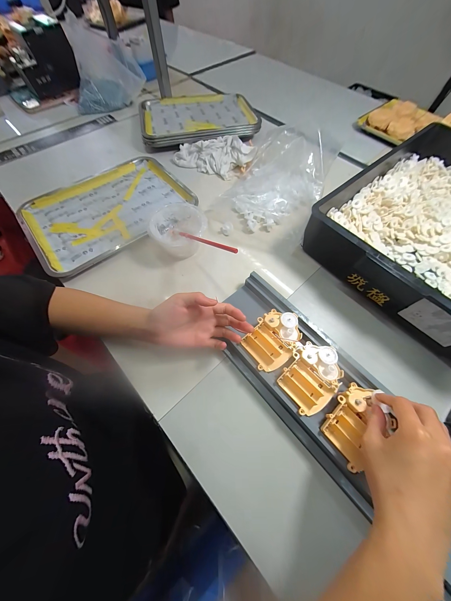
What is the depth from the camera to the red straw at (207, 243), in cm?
34.2
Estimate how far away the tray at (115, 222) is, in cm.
48.6
